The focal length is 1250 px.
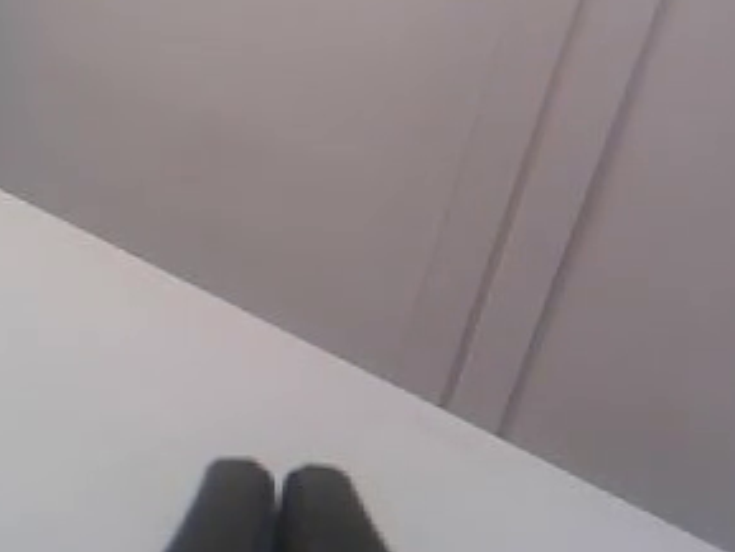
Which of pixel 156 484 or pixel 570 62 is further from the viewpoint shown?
pixel 570 62

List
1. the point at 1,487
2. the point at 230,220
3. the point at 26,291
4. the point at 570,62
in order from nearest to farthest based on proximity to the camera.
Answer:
the point at 1,487
the point at 26,291
the point at 570,62
the point at 230,220

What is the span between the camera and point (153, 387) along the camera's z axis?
29.29 inches

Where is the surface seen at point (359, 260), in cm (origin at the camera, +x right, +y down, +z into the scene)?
(-0.8, -1.6, 127.2)

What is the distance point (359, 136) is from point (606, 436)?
36.5 cm

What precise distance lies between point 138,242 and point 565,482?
78.5 cm

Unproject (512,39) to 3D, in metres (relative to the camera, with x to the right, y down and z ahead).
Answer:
(0.126, -0.207, 1.097)

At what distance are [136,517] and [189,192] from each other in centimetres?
75.0

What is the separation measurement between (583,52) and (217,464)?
1.831 feet

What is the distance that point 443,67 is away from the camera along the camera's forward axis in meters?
1.142

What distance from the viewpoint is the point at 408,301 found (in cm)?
125.8

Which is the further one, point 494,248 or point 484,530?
point 494,248

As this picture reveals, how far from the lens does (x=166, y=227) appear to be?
139.7cm

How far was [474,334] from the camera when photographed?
4.042 feet

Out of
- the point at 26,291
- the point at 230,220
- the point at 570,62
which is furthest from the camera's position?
the point at 230,220

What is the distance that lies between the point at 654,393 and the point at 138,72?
62.5 centimetres

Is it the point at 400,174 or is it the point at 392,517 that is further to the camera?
the point at 400,174

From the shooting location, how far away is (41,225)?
2.883 feet

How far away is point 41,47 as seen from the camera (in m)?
1.397

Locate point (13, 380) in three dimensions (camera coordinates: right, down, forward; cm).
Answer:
(-20.5, 6.1, 72.0)

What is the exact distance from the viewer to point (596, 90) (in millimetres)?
1075

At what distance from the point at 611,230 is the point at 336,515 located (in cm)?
103.4

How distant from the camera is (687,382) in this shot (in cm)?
113.0
